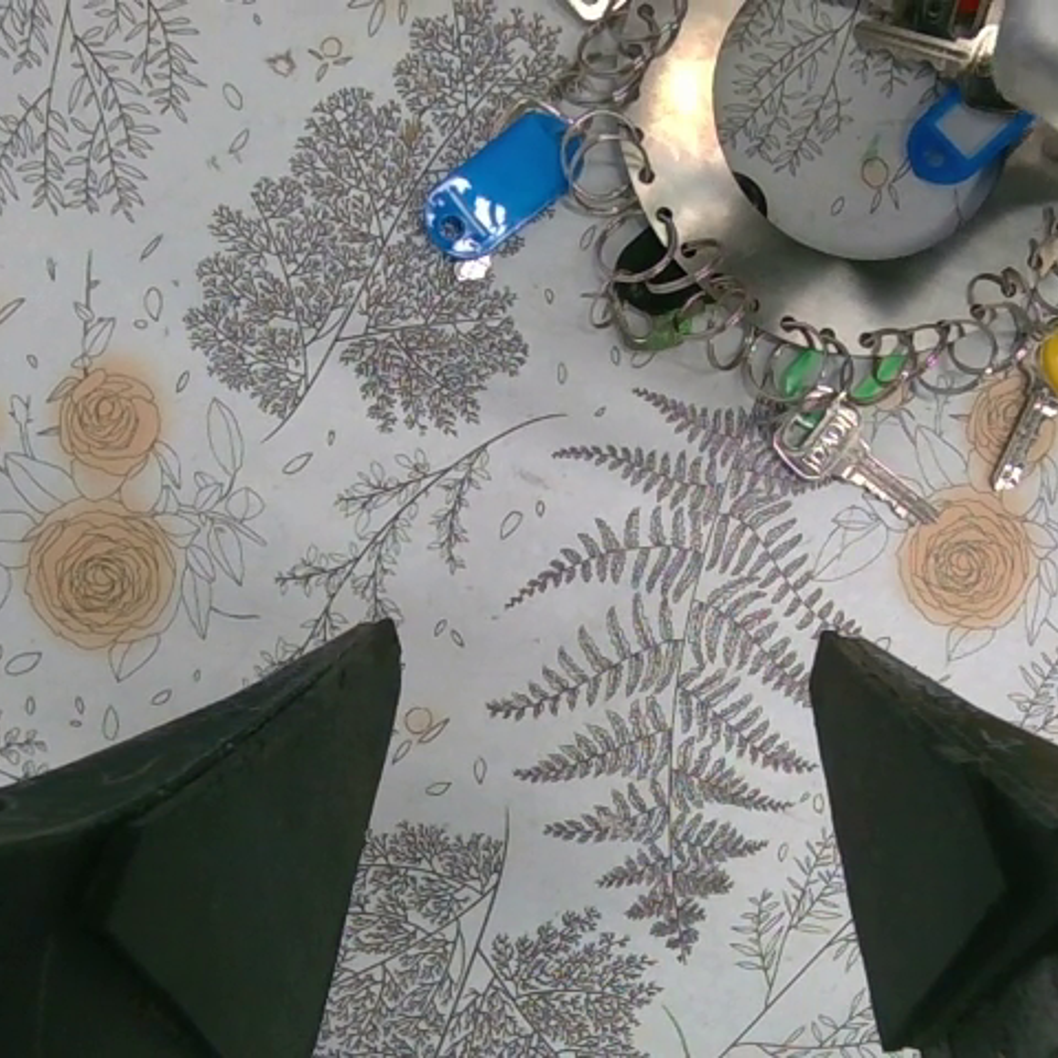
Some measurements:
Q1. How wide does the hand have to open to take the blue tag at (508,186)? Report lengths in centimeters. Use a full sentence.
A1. The width across the blue tag at (508,186) works out to 2.2 centimeters.

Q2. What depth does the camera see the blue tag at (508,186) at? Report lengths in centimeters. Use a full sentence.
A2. In this image, the depth of the blue tag at (508,186) is roughly 25.3 centimeters.

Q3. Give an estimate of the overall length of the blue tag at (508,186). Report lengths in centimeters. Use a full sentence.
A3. Based on the photo, the length of the blue tag at (508,186) is estimated at 4.6 centimeters.

